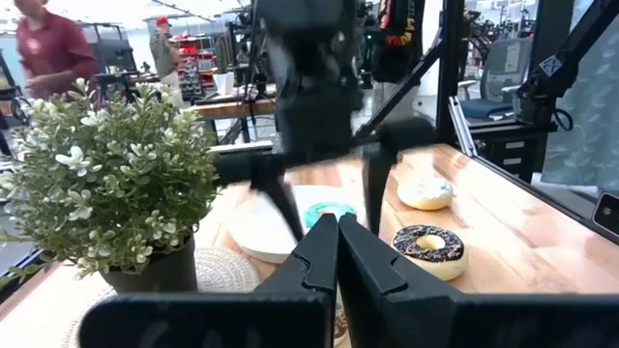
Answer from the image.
### Which has the larger depth value, the spot at pixel 412,180 or the spot at pixel 237,233? Answer in a sentence.
Given the spot at pixel 412,180 and the spot at pixel 237,233, the farther one from the lens is the spot at pixel 412,180.

### What's the range from the camera to the spot at pixel 574,38? Answer in a sentence.
Seen from the camera, the spot at pixel 574,38 lies at a depth of 670 mm.

### Next: the spot at pixel 222,223 or the spot at pixel 518,70, which is closer to the camera? Answer in a sentence.
Between the spot at pixel 222,223 and the spot at pixel 518,70, the lens is nearest to the spot at pixel 222,223.

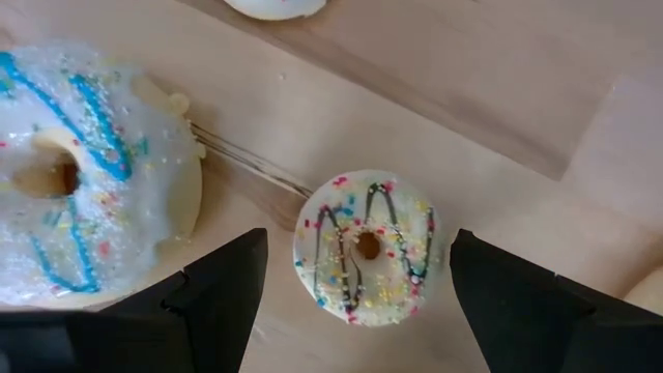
### What's the range from the camera to the spot at pixel 381,102? Answer in a sentence.
Seen from the camera, the spot at pixel 381,102 lies at a depth of 118 mm.

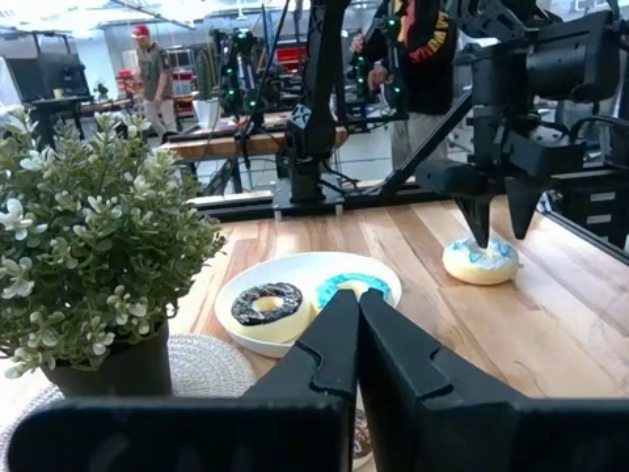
### What's the range from the camera to the spot at pixel 590,357? Answer in a sentence.
Seen from the camera, the spot at pixel 590,357 lies at a depth of 347 mm.

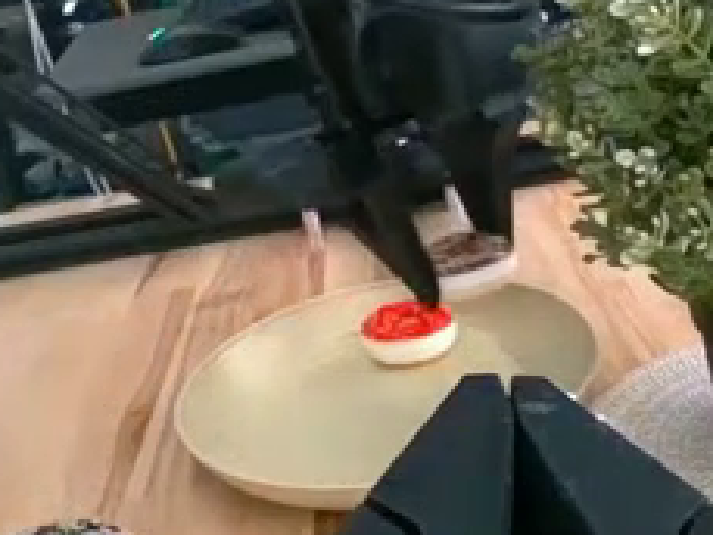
### What's the range from the camera to the spot at pixel 238,241? Answer in a sentence.
Seen from the camera, the spot at pixel 238,241 lies at a depth of 782 mm.

